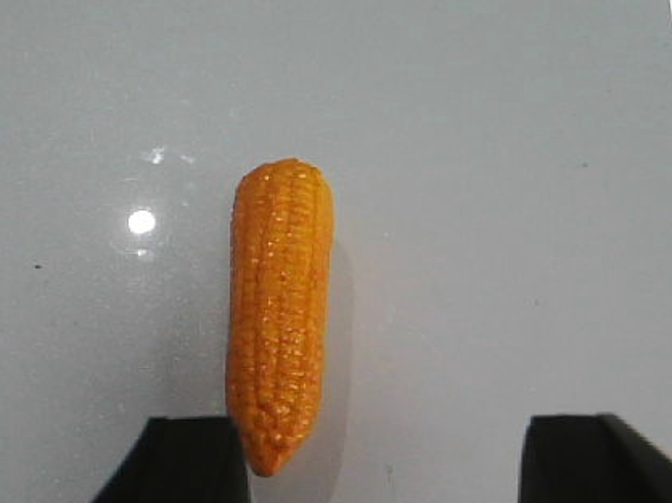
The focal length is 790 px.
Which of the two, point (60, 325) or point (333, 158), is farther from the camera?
point (333, 158)

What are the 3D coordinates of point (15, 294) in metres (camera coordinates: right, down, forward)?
(-0.144, 0.020, 0.364)

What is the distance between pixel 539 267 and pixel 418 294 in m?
0.061

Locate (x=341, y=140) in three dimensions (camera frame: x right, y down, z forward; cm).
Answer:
(0.3, -5.7, 41.1)

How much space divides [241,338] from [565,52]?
0.255m

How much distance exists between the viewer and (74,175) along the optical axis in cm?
39.5

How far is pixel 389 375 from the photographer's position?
13.81 inches

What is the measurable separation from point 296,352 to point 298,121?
5.82 inches

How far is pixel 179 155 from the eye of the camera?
1.323ft

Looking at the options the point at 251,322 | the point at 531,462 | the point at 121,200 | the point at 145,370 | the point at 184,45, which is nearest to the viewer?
the point at 531,462

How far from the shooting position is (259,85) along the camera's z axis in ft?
1.398

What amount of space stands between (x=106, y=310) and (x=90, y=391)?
0.038 m

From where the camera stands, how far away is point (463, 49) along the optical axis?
0.443 meters

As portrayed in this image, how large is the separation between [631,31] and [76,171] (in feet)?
1.032

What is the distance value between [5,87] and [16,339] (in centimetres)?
14.3

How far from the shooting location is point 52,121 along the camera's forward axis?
0.411 m

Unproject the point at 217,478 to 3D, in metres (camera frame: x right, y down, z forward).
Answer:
(-0.014, 0.028, 0.097)

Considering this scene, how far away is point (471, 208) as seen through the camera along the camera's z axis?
1.290 feet

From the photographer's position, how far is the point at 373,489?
32.7cm

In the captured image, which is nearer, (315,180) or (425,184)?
(315,180)

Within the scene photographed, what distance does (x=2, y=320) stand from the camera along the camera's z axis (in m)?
0.358

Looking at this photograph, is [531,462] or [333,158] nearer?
[531,462]

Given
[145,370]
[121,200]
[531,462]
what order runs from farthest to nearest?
[121,200] → [145,370] → [531,462]
